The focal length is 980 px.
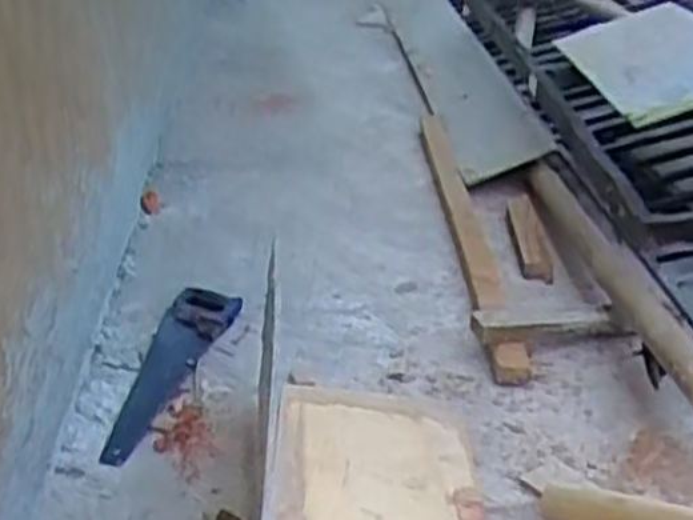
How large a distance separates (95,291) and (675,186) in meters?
1.37

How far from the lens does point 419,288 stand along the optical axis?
171.9 centimetres

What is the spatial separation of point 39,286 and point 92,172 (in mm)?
279

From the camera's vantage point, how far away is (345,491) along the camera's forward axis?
4.215 ft

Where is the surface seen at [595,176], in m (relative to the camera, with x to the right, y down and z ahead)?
(0.407, -0.136, 1.617)

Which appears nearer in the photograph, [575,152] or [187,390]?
[187,390]

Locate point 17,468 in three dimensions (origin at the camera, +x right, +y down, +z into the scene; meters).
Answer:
(-0.378, 0.240, 1.124)

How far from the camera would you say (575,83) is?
1.73 m

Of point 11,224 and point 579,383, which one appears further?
point 579,383

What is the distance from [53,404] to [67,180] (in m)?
0.29

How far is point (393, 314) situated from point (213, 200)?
1.322 feet

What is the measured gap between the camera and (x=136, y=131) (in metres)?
1.73

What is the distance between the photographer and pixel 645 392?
5.152 feet

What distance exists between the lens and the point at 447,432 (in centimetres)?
142.6

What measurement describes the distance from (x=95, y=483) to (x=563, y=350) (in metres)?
0.78

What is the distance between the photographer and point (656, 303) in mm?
1653

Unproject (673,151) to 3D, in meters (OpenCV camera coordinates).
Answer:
(0.713, -0.237, 2.156)

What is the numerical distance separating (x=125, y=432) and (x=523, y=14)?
976mm

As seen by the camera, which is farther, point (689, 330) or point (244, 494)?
point (689, 330)

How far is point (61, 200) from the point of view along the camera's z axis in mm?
1253

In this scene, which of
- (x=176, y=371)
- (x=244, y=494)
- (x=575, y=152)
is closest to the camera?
(x=244, y=494)

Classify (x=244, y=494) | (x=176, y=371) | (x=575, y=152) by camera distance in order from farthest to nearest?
(x=575, y=152) > (x=176, y=371) > (x=244, y=494)

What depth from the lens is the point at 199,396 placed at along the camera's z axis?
1.46 metres
